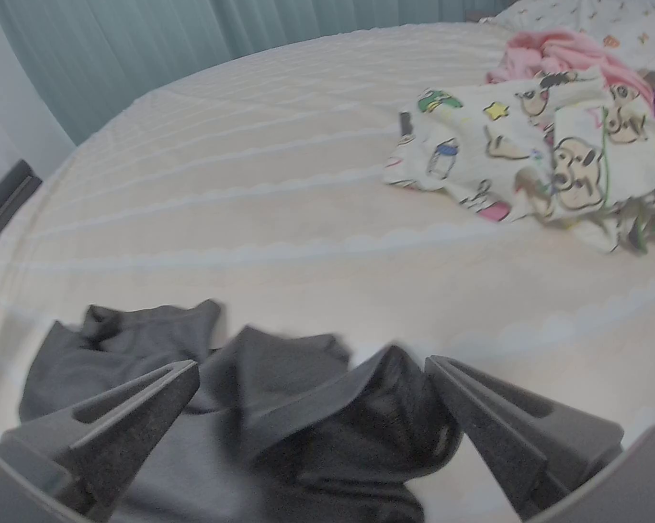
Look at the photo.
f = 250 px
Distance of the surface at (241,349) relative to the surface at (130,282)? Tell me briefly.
The estimated distance from the surface at (241,349) to the surface at (130,282) is 16.0cm.
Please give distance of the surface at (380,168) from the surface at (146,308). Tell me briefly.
distance from the surface at (380,168) to the surface at (146,308) is roughly 23.3cm
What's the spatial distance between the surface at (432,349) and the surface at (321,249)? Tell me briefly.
The 3D distance between the surface at (432,349) and the surface at (321,249) comes to 9.5cm.
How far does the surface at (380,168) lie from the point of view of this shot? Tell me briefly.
The depth of the surface at (380,168) is 21.4cm.
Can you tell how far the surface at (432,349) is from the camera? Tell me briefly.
Seen from the camera, the surface at (432,349) lies at a depth of 12.7cm.
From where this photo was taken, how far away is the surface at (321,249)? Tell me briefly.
The surface at (321,249) lies at roughly 17.5cm from the camera.
